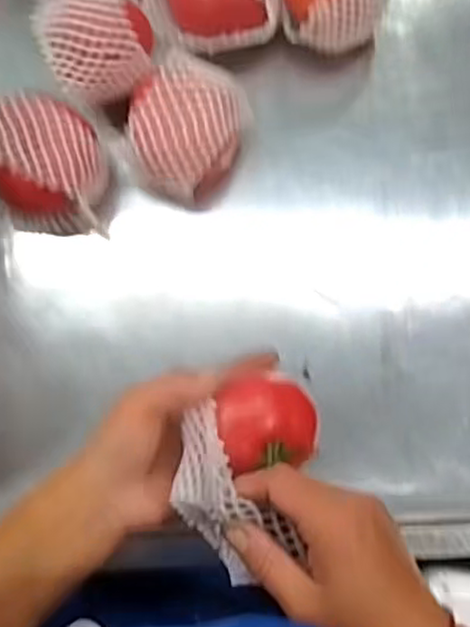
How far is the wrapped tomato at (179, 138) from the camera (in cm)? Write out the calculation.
Edges: (216, 66), (152, 192)
Physical span ≈ 10.6 cm
Apparent span = sqrt((216 - 152)^2 + (192 - 66)^2) = 141 px
Focal length ≈ 690 px
Distance = focal length * physical span / apparent span = 690 * 10.6 / 141 = 51.9 cm
